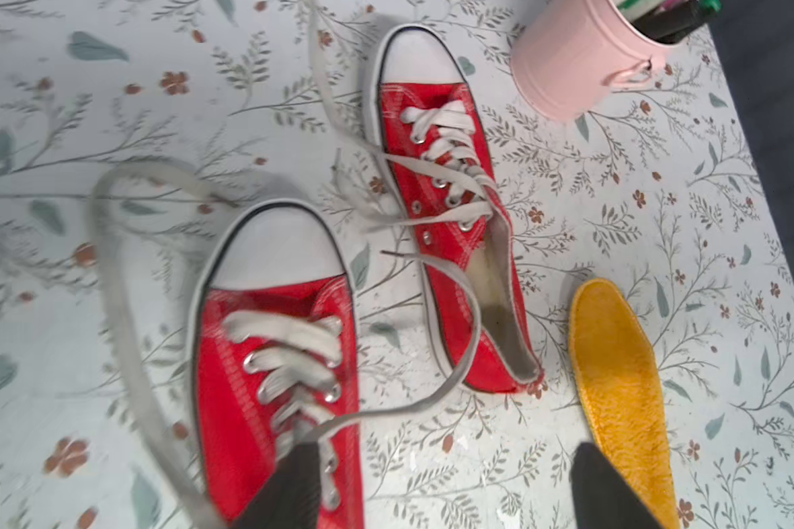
A cursor meant for the fuzzy yellow insole at pixel [614, 362] was placed on the shoe at pixel [273, 317] by mistake. Which direction, as seen in this photo, corrects it: right or left? -> right
To bring the camera into contact with one of the fuzzy yellow insole at pixel [614, 362] or the shoe at pixel [273, 317], which needs more travel? -> the fuzzy yellow insole
If someone pokes the left side of the shoe at pixel [273, 317] from the camera's perspective, does it slide farther or closer with respect to the fuzzy yellow insole at pixel [614, 362]? -> closer
